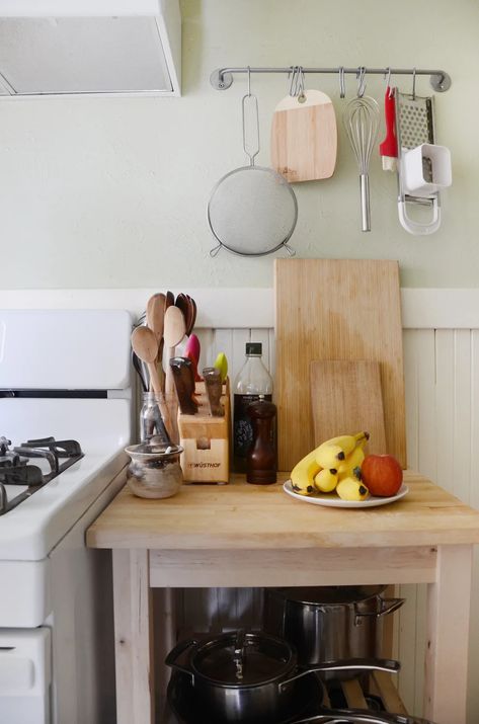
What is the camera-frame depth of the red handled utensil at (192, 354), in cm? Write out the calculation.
Opposite edges: (195, 334), (195, 380)
Actual size across the line of sight ≈ 10.1 cm
Size in the image = 380 − 334 = 46 px
Focal length ≈ 590 px
Distance from the camera = focal length × actual size / size in the image = 590 × 10.1 / 46 = 129.5 cm
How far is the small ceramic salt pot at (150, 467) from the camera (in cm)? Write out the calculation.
Opposite edges: (154, 443), (154, 499)
Actual size across the line of sight ≈ 10.7 cm
Size in the image = 499 − 443 = 56 px
Distance from the camera = focal length × actual size / size in the image = 590 × 10.7 / 56 = 112.7 cm
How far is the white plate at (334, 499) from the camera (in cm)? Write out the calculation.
Opposite edges: (283, 492), (405, 496)
Actual size across the line of sight ≈ 22.5 cm
Size in the image = √((405 − 283)² + (496 − 492)²) = 122 px
Distance from the camera = focal length × actual size / size in the image = 590 × 22.5 / 122 = 108.8 cm
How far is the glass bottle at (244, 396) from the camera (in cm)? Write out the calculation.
Opposite edges: (251, 342), (243, 471)
Actual size across the line of sight ≈ 30.4 cm
Size in the image = √((251 − 243)² + (471 − 342)²) = 129 px
Distance from the camera = focal length × actual size / size in the image = 590 × 30.4 / 129 = 139.0 cm
